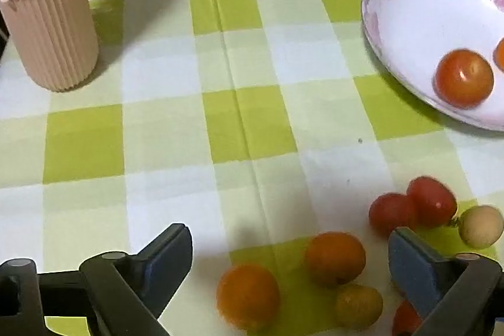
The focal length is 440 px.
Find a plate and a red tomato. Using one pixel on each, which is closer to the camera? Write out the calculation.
Plate: pixel (425, 10), depth ≈ 35.5 cm
Red tomato: pixel (434, 204), depth ≈ 24.9 cm
Comparison: 24.9 < 35.5
Closer: red tomato
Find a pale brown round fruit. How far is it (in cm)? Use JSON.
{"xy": [357, 310], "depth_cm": 21.1}
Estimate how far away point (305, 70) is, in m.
0.317
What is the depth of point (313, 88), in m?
0.309
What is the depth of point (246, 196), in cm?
25.8
